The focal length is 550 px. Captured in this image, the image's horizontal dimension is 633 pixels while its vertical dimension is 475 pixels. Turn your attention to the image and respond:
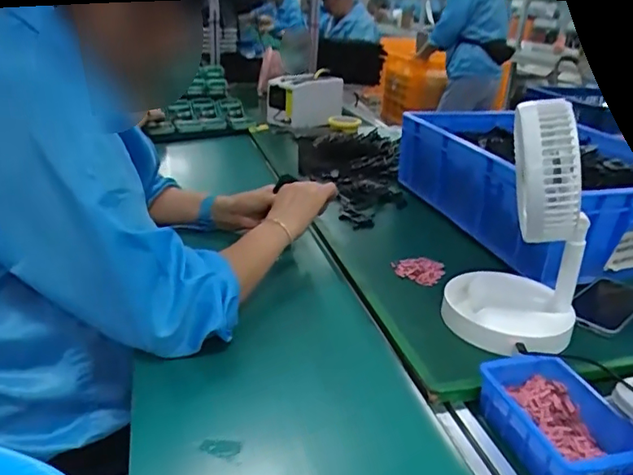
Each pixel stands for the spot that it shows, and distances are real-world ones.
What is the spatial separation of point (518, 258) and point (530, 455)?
12.57 inches

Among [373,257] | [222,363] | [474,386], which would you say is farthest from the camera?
[373,257]

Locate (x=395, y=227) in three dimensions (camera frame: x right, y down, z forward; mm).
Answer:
(142, -18, 978)

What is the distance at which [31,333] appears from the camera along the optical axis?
2.153 ft

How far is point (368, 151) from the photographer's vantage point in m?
1.154

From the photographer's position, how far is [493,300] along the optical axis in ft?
2.314

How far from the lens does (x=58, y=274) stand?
2.030 feet

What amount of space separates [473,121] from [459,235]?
0.225 m

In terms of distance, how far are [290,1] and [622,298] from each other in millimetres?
1579

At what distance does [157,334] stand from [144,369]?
0.075 m

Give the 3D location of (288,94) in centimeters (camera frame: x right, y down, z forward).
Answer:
(-6.8, -34.5, 132.4)

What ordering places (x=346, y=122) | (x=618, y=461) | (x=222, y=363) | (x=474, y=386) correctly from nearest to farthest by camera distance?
(x=618, y=461), (x=474, y=386), (x=222, y=363), (x=346, y=122)

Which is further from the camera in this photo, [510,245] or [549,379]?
[510,245]

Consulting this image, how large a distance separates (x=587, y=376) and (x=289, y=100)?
0.945 metres

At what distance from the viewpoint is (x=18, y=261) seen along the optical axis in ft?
1.990

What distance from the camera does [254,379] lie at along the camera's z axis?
27.93 inches

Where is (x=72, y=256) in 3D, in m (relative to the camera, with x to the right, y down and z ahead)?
(-0.264, 0.021, 0.594)

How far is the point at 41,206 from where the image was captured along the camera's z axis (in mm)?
560

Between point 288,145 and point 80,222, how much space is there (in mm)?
863

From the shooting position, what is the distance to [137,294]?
0.596 meters

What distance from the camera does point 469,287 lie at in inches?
28.67

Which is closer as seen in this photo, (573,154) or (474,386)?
(573,154)

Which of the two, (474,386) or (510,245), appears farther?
(510,245)
